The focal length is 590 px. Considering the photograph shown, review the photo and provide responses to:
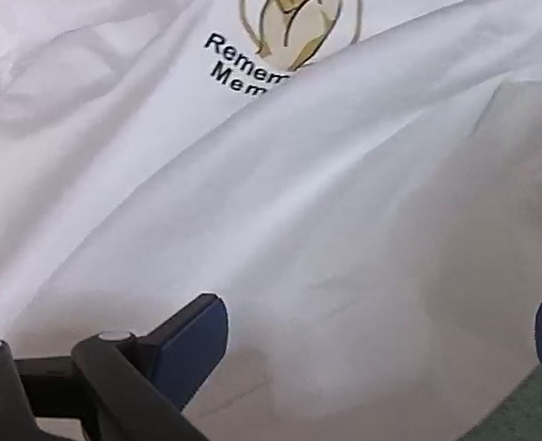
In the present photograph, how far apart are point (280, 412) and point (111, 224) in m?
0.091

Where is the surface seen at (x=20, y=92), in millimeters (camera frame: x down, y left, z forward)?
(-54, 115, 246)

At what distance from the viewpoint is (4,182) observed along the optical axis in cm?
21.4

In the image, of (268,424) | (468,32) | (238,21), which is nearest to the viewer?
(268,424)

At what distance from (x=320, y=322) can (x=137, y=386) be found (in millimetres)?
131

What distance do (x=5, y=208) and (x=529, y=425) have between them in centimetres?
20.8

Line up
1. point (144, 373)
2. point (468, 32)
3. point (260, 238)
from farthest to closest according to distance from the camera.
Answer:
point (468, 32), point (260, 238), point (144, 373)

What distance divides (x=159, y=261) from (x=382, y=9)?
8.26 inches

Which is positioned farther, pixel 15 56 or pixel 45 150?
pixel 15 56

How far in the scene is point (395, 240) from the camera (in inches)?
9.17

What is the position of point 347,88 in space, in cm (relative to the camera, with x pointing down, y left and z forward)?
(-5.6, -3.2, 24.8)

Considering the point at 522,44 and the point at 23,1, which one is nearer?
the point at 522,44

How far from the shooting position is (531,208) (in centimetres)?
24.1

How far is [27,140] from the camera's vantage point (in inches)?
8.97

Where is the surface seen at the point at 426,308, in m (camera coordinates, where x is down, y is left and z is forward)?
(0.034, -0.058, 0.219)

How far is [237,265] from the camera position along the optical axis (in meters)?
0.220

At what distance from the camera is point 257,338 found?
0.682 feet

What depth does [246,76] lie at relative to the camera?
0.296 metres

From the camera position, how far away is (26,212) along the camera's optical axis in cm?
21.5

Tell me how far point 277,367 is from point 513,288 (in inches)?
3.94

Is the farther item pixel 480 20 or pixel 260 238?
pixel 480 20

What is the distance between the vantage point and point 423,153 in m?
0.255

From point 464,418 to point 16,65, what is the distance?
0.302m
